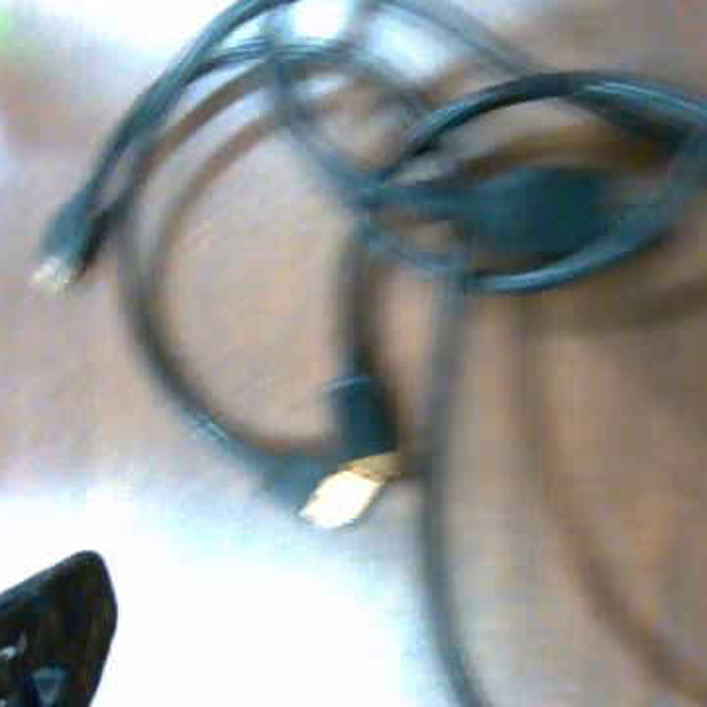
Along the direction of approach, how far does the plug @ (346, 491) lie ahead of the tips (meters)? Digits only.
0.068
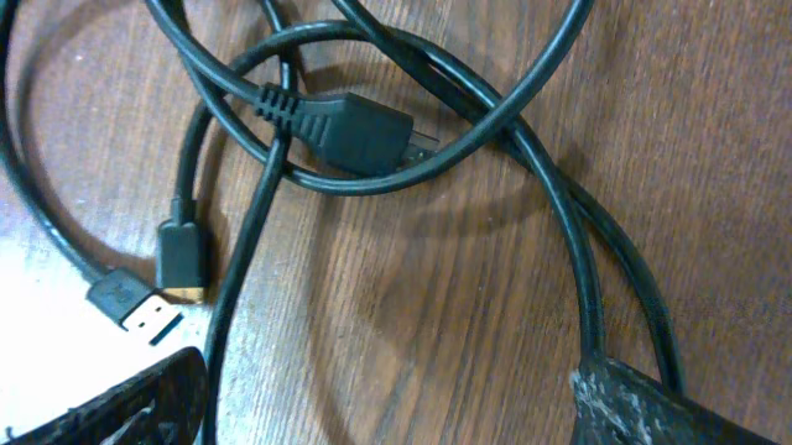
Along the direction of approach, how far does the plug @ (355, 131) lie ahead of the tips (meters)? Digits only.
0.038
